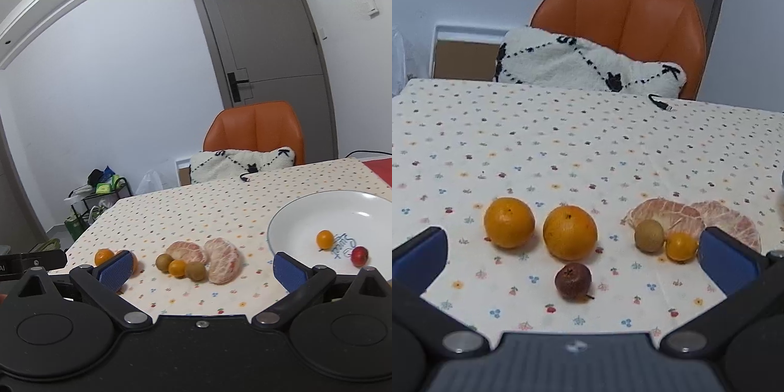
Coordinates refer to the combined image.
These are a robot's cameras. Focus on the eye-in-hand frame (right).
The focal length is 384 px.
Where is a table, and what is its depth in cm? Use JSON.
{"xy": [579, 135], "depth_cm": 46.0}
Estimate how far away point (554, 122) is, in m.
0.479
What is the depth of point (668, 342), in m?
0.060
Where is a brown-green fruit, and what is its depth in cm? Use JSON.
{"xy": [650, 236], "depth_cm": 29.4}
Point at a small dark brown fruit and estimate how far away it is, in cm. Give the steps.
Pixel: (572, 282)
Endpoints: (554, 282), (591, 282)
Apparent size = 591 − 554 = 37 px
Physical size ≈ 2.5 cm
Depth = focal length × physical size ÷ apparent size = 384 × 2.5 ÷ 37 = 25.9 cm
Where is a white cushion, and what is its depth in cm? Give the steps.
Pixel: (579, 66)
Endpoints: (498, 52), (686, 74)
Apparent size = √((686 − 498)² + (74 − 52)²) = 189 px
Physical size ≈ 47.0 cm
Depth = focal length × physical size ÷ apparent size = 384 × 47.0 ÷ 189 = 95.5 cm
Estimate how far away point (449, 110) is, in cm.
46.1
